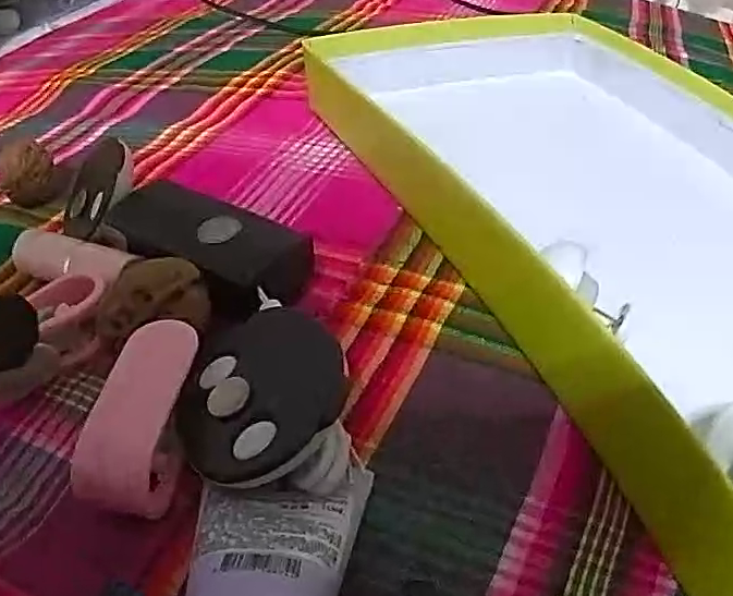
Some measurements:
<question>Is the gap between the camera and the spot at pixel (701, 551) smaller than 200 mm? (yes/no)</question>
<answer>yes</answer>
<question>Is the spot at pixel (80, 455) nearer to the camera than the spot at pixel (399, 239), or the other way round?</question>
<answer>the spot at pixel (80, 455)</answer>
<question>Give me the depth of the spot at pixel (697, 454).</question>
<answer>~111 mm</answer>
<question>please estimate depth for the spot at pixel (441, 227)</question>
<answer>~205 mm</answer>
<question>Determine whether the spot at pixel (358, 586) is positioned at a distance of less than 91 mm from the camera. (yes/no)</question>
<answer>no</answer>
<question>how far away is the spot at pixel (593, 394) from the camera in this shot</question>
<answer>~146 mm</answer>
